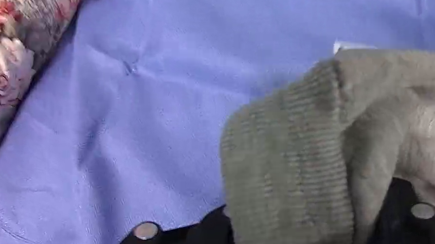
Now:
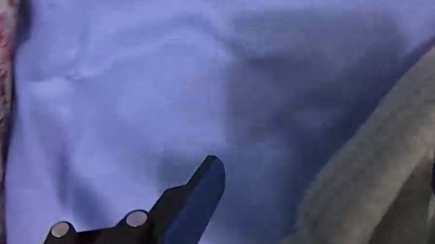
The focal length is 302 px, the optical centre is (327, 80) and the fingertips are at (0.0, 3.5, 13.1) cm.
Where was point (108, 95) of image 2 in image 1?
[154, 102]
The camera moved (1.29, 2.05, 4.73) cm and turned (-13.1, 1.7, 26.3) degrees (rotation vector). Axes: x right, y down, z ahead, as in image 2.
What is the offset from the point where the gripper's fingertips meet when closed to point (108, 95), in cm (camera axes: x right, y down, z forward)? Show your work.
Same point in image 1: (154, 102)
Lens distortion: too large to triangulate
Depth ~ 15.4 cm
Right of the camera ~ -13.9 cm
Down from the camera ~ 1.0 cm
From the fingertips = (right, down, depth) - fingertips = (-13.9, 1.0, 15.4) - (0.0, 3.5, 13.1) = (-13.9, -2.5, 2.3) cm
Between the fingers? no
